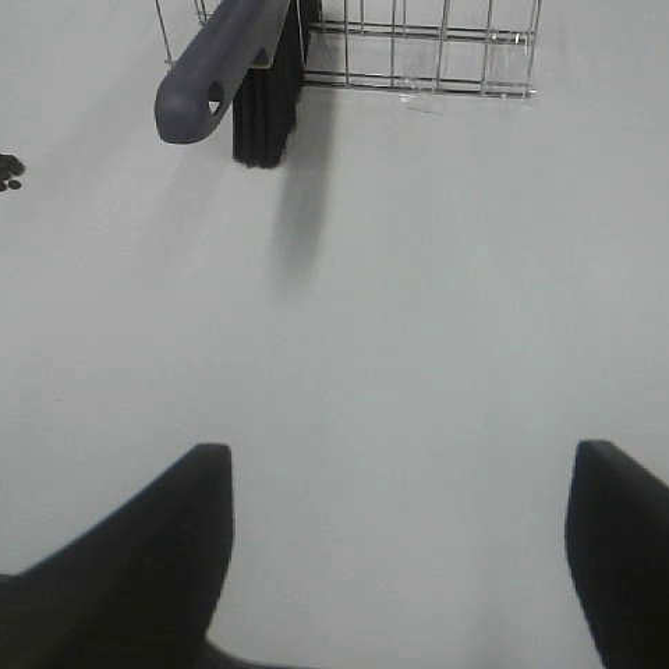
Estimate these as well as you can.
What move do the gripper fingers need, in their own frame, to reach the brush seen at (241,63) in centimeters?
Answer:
left by 8.0 / up by 6.2 / forward by 30.7
